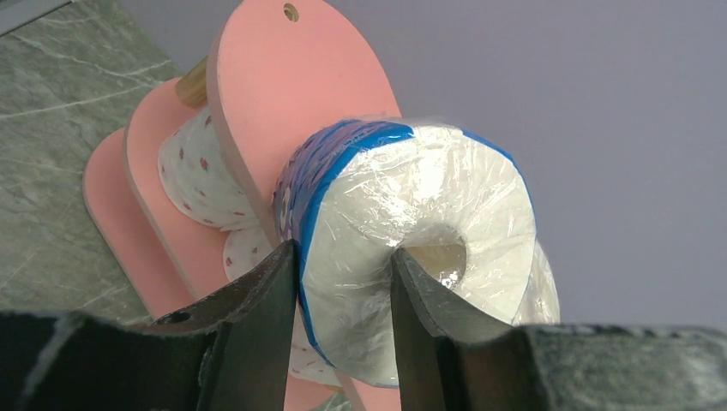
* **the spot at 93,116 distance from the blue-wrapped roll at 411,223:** 0.514 metres
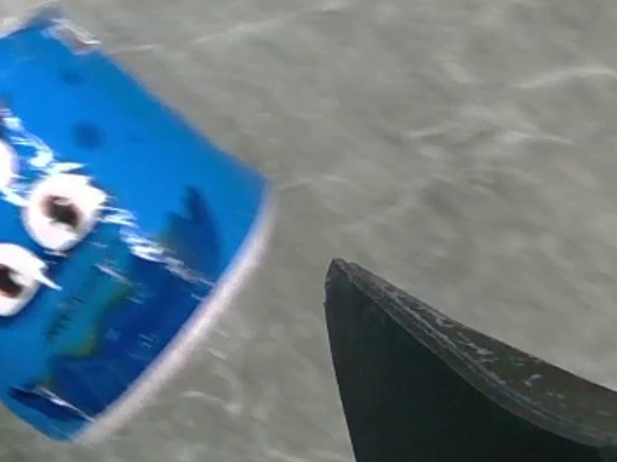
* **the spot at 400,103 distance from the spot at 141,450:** 0.187 metres
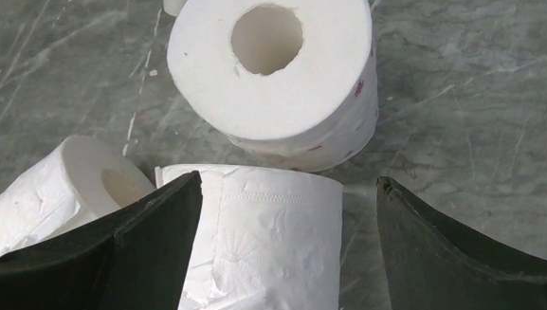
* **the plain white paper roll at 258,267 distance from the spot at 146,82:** 0.225 metres
